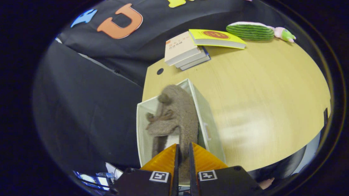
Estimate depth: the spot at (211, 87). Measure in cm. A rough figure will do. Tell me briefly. Looks like 39 centimeters.
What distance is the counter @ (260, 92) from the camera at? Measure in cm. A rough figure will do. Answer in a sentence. I'd say 26 centimeters.
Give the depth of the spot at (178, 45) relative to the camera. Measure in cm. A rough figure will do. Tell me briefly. Around 46 centimeters.
